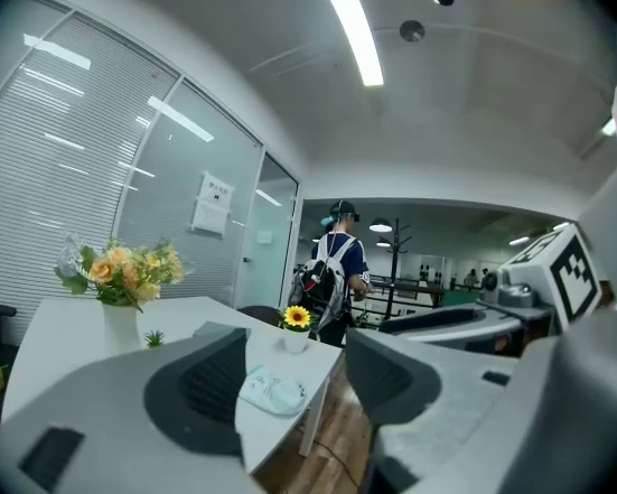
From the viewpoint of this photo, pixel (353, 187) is 246 cm away.
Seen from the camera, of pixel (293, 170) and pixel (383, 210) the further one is pixel (383, 210).
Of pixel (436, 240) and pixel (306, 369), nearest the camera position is pixel (306, 369).
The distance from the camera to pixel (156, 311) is 62 cm.
